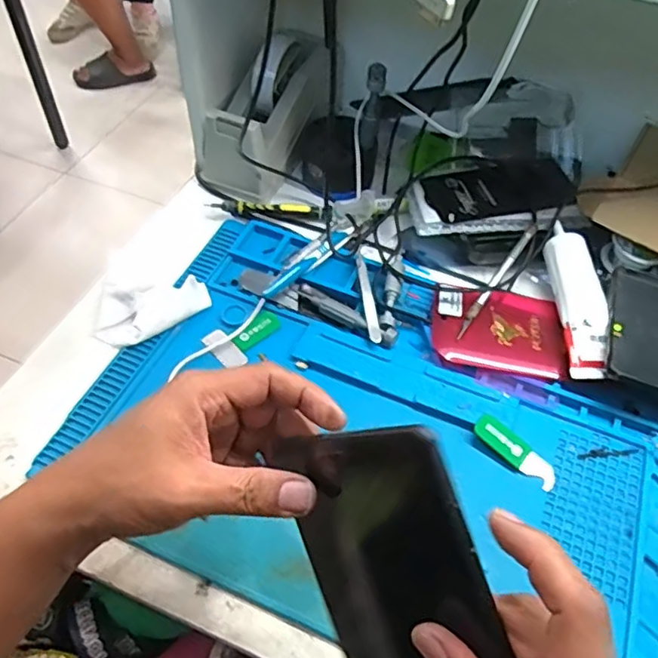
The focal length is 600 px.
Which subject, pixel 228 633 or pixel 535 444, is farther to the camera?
pixel 535 444

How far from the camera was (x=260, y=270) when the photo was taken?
0.575 metres

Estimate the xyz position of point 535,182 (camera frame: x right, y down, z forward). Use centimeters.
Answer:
(22.0, -15.7, 63.7)

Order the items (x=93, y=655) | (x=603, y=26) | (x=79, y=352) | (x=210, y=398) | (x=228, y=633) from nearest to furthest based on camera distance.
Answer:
(x=210, y=398)
(x=228, y=633)
(x=93, y=655)
(x=79, y=352)
(x=603, y=26)

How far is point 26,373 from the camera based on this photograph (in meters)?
0.504

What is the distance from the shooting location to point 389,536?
1.598 feet

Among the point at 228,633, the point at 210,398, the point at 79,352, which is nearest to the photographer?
the point at 210,398

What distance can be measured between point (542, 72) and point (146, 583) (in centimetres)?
60.1

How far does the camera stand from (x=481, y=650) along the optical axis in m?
0.263

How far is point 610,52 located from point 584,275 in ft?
0.814

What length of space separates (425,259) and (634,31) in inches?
11.90

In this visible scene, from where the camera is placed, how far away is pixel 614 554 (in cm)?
42.3

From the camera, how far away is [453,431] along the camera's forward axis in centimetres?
47.0

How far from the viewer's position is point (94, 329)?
53.3 cm

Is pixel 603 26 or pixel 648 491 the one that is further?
pixel 603 26

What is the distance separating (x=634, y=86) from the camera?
0.609m

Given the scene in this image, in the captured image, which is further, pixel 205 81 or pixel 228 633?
pixel 205 81

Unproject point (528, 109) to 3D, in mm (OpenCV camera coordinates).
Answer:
(215, -237, 642)

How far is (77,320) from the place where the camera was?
0.535 metres

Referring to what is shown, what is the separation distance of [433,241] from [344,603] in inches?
13.69

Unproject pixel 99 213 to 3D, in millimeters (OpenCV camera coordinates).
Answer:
(-688, -347, 1785)

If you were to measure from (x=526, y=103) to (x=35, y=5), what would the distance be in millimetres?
2087
